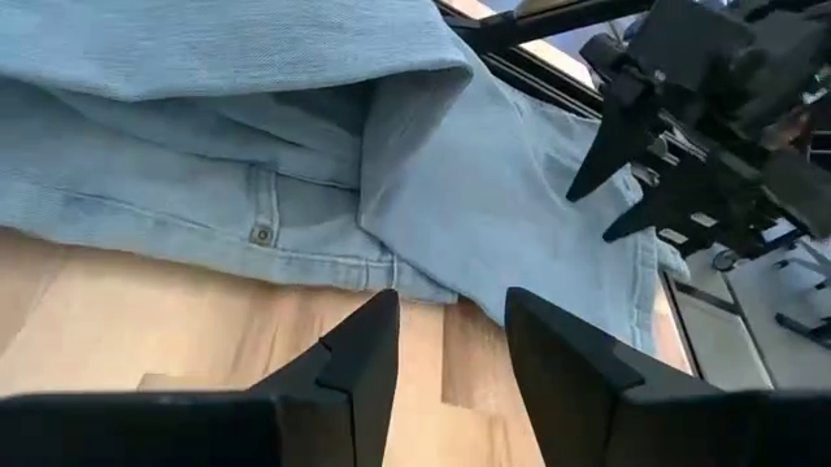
[request] How far is the cloth @ (273, 140) displaced vertically from the end effector's aim, in the end effector frame?
(A) 2.8 cm up
(B) 2.8 cm down
[reply] A
[request] State the lateral offset of the cloth @ (273, 140) with respect to the gripper tips.
(A) 8.6 cm to the left
(B) 8.6 cm to the right
[reply] A
[request] How far forward must the end effector still travel before its fingertips come level with the cloth @ (273, 140)?
(A) 3.4 cm
(B) 5.2 cm
(C) 8.1 cm
(D) 12.6 cm
[reply] D
